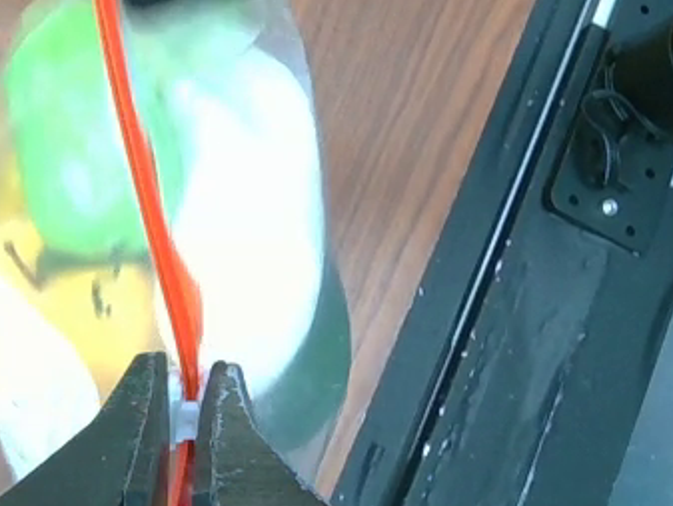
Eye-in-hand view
State how much farther from the camera point 362,251 is than point 134,391. (in m) Roughly is fine. Format: JSON
=> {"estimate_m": 0.33}
does the camera sit more than 0.3m from point 482,413
Format: JSON
=> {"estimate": true}
Does point 192,395 lie farther from the camera than point 498,407? Format: JSON
=> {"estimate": false}
Tell me the distance between the camera and point 224,495. (in m) Roughly is fine. Format: JSON
=> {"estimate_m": 0.08}
How far does the camera sit from point 576,49? (in m) Roughly is fine. Format: JSON
=> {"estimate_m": 0.51}
how far point 576,49 from point 134,391
(in m) Roughly is fine. Format: JSON
=> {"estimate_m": 0.46}
Measure point 224,495 to point 498,407, straight line. (in m) Roughly is fine. Format: JSON
=> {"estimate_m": 0.39}
